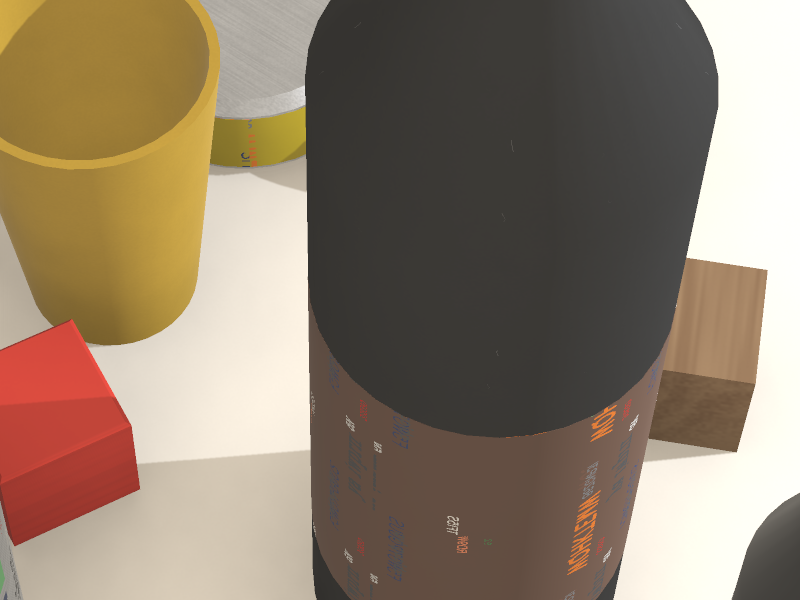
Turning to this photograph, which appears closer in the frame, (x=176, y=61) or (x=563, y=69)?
(x=563, y=69)

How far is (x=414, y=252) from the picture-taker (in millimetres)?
520

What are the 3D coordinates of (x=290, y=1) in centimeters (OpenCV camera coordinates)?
(-3.5, -9.5, 79.7)

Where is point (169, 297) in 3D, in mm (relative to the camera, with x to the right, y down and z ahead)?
(-69, -1, 756)

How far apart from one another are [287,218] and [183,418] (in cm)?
7.9

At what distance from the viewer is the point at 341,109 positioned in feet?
1.698

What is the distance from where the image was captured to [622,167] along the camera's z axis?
0.508m

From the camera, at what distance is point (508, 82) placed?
1.615ft

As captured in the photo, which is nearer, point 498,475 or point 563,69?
point 563,69

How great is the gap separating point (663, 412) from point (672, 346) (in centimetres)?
2.5

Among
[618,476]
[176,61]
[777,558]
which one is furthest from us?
[176,61]

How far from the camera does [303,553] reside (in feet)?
2.399

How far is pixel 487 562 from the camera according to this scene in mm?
628

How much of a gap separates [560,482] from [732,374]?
0.442 feet

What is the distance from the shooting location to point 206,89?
687mm

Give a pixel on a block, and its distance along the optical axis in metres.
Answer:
(711, 356), 0.723 metres

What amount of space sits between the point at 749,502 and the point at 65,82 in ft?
0.779

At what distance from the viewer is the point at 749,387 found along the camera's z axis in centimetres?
72.1
